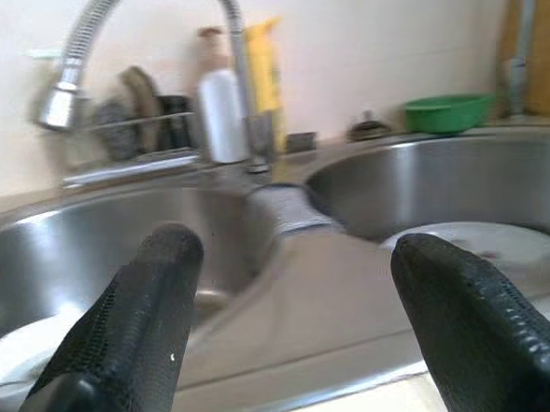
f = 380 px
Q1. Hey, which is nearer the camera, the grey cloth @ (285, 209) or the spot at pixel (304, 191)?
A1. It looks like the grey cloth @ (285, 209) is nearer.

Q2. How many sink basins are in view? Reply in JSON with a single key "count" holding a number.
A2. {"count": 2}

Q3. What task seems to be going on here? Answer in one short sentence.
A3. The gripper seems to be working at a kitchen sink, perhaps to wash or move dishes.

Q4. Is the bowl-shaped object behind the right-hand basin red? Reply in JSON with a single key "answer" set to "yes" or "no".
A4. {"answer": "no"}

